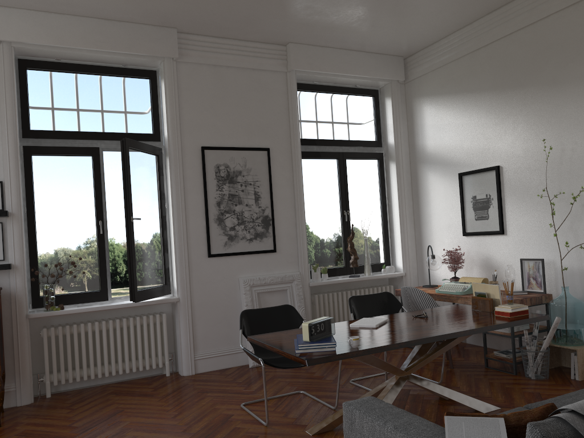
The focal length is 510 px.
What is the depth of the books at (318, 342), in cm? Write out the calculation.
Opposite edges: (296, 340), (335, 340)
True size ≈ 26.7 cm
Size in the image = 335 - 296 = 39 px
Depth = focal length * true size / size in the image = 510 * 26.7 / 39 = 349.2 cm
